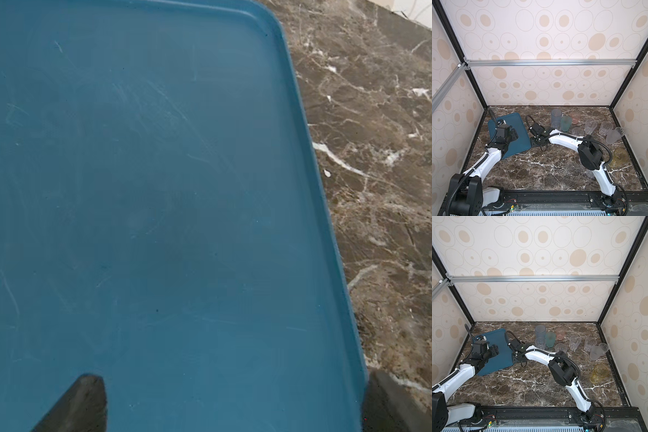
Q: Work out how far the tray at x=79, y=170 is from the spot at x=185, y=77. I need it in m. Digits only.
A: 0.110
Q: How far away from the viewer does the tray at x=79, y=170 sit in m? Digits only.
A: 0.250
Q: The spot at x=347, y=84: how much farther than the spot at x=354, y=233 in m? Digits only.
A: 0.051
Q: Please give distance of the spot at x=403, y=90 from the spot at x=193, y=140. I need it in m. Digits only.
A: 0.221
